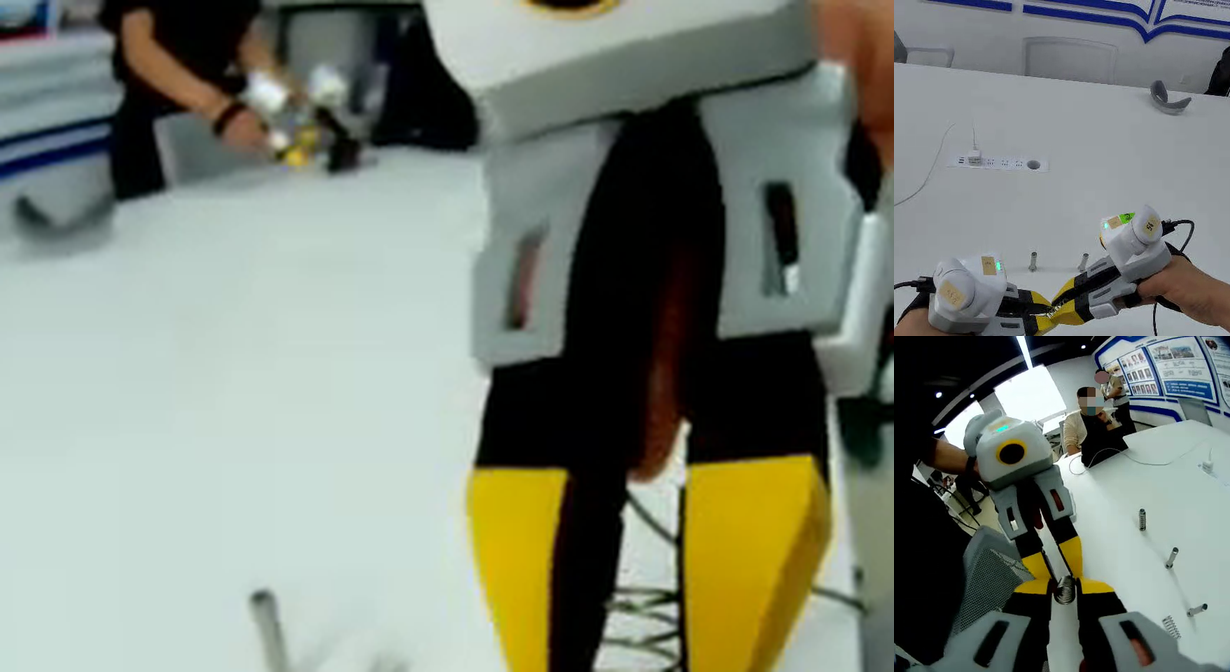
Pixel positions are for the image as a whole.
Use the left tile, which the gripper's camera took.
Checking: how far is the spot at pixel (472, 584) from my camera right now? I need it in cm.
35.5
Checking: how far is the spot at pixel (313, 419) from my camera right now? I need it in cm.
51.4
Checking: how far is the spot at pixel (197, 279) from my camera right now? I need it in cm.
81.2
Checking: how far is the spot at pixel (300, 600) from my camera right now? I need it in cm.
34.1
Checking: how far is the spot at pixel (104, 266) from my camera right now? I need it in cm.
86.4
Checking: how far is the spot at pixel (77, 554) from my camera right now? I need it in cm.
36.1
